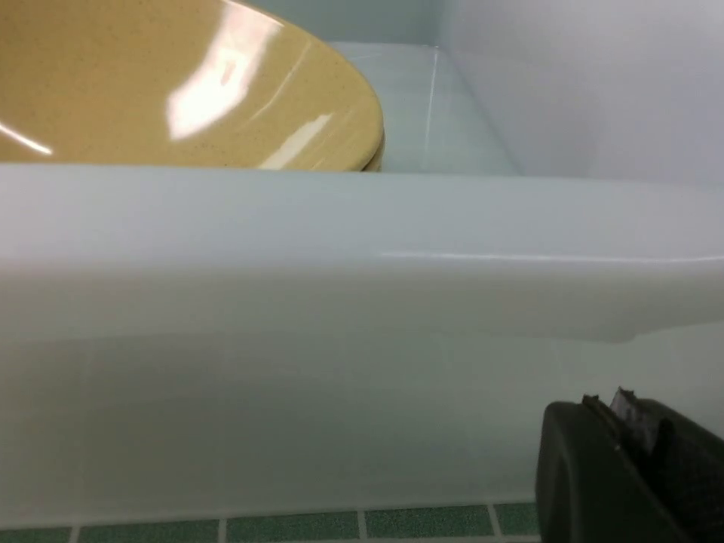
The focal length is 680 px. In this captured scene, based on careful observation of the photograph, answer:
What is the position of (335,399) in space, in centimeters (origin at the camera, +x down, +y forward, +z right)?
(3.3, 17.6, -0.7)

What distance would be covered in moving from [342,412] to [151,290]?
0.076 meters

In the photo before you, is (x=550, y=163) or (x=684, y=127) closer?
(x=684, y=127)

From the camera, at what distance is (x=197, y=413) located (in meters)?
0.173

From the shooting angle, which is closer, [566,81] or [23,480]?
[23,480]

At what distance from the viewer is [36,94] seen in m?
0.319

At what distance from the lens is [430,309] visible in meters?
0.127

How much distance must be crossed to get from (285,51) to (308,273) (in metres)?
0.232

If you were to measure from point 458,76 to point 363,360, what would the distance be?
1.448ft

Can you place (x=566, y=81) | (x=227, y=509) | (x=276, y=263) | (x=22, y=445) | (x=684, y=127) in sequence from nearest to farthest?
(x=276, y=263), (x=22, y=445), (x=227, y=509), (x=684, y=127), (x=566, y=81)

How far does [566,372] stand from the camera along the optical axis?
7.03 inches

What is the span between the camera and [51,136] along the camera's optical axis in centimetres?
32.0

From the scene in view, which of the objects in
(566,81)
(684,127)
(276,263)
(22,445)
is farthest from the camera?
(566,81)

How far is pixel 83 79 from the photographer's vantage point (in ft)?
1.081

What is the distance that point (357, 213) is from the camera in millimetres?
128

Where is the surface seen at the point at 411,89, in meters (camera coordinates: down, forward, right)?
(-0.146, 0.548, 0.039)

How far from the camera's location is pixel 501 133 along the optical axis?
478 mm

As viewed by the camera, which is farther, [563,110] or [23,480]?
[563,110]

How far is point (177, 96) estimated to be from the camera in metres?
0.338

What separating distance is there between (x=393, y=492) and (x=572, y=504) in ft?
0.477

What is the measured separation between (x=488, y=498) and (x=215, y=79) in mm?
231

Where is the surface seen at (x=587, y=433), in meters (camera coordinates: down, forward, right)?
(0.025, 0.104, 0.034)

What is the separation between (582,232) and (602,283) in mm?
11
